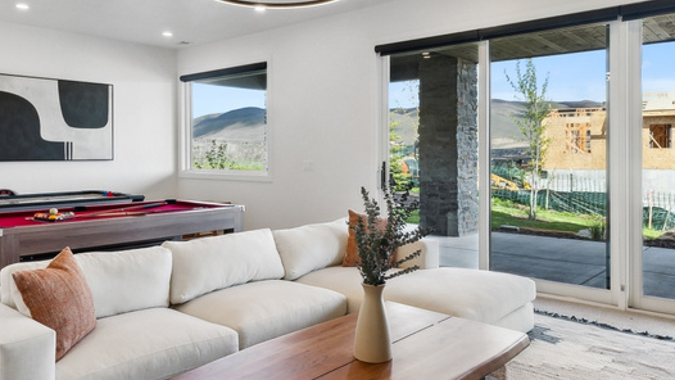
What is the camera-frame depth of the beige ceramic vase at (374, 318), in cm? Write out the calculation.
Edges: (372, 284), (372, 364)
Physical span across the line of sight ≈ 30.0 cm
Apparent span = 364 - 284 = 80 px
Focal length ≈ 550 px
Distance from the camera = focal length × physical span / apparent span = 550 × 30.0 / 80 = 206.2 cm
